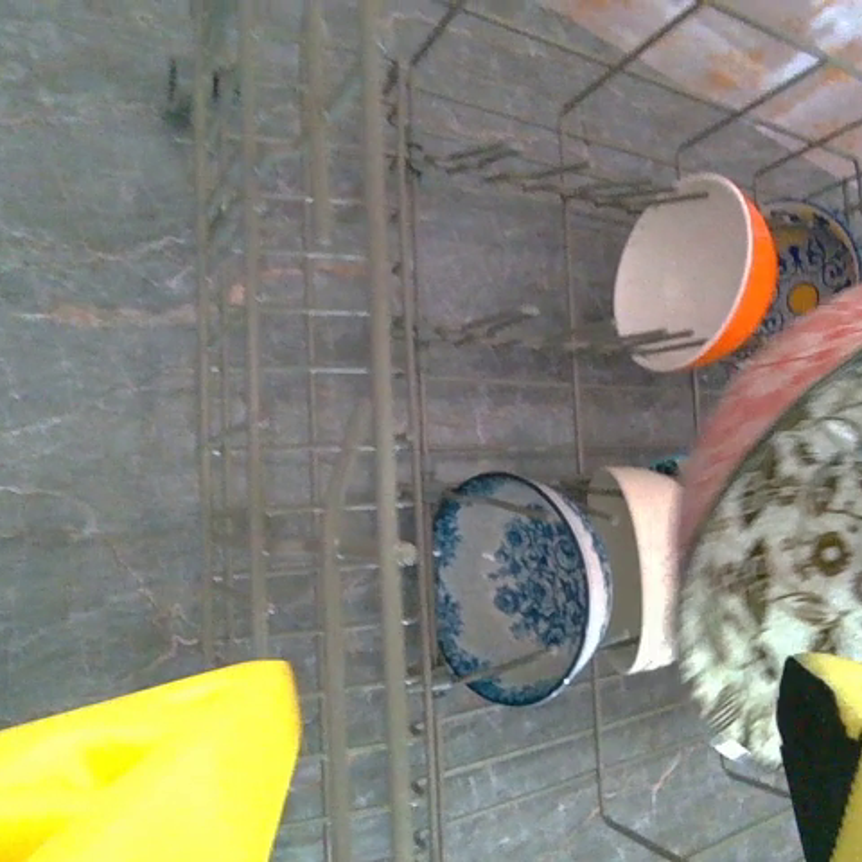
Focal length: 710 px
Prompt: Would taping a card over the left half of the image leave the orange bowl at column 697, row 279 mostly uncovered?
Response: yes

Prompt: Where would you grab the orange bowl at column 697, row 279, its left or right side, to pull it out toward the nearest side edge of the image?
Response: right

